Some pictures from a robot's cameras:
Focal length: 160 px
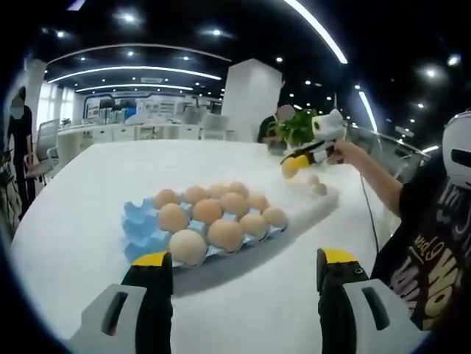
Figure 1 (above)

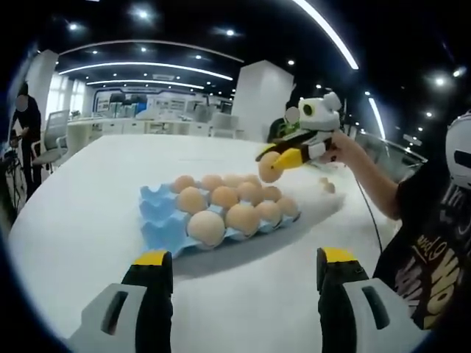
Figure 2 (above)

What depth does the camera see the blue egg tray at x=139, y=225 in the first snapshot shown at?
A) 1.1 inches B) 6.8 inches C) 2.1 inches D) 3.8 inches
B
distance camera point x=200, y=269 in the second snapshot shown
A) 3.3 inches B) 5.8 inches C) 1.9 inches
B
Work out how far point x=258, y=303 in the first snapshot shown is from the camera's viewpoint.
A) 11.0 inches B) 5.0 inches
B
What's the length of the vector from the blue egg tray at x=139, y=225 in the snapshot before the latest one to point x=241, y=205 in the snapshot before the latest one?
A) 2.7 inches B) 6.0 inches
B
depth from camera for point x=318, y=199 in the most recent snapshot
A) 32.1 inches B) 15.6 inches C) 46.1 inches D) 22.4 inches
B
